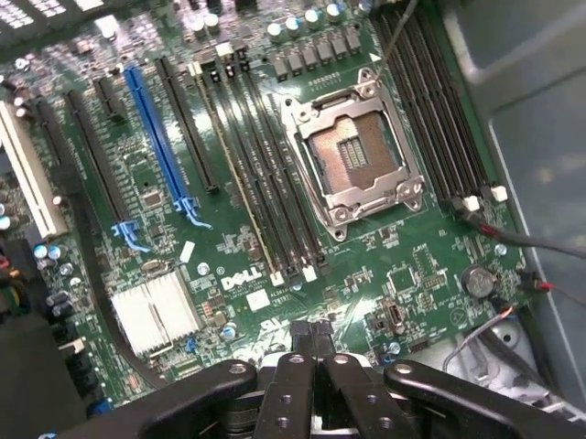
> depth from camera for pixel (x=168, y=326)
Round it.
Pixel (x=168, y=326) sits about 23 cm away.
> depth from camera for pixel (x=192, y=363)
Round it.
Pixel (x=192, y=363) sits about 24 cm away.
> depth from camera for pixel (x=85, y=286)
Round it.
Pixel (x=85, y=286) sits about 24 cm away.
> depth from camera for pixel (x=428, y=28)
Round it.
Pixel (x=428, y=28) sits about 25 cm away.
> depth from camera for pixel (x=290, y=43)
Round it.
Pixel (x=290, y=43) sits about 24 cm away.
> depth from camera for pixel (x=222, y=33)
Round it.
Pixel (x=222, y=33) sits about 24 cm away.
